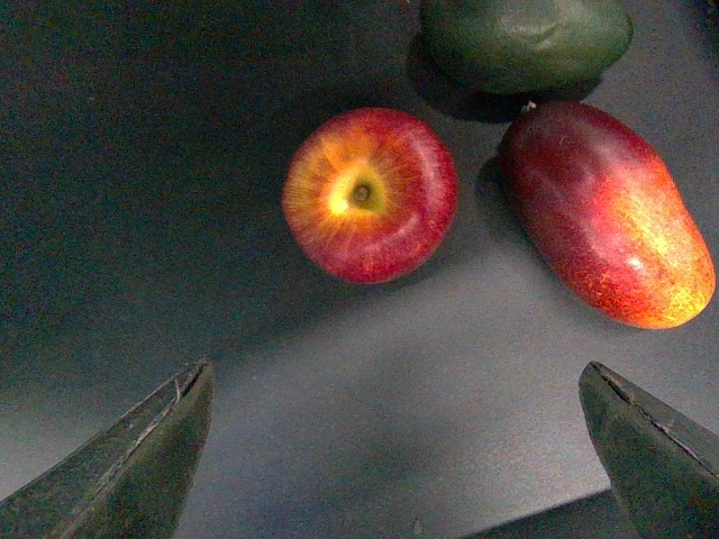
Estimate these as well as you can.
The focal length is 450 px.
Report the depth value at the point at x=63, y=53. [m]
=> 0.272 m
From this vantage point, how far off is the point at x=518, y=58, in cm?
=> 19.4 cm
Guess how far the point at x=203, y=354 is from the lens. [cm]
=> 26.0 cm
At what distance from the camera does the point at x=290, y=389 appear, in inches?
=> 10.0 in
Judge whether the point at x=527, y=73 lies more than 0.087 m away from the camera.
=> yes
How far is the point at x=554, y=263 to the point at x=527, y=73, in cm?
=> 8.7 cm
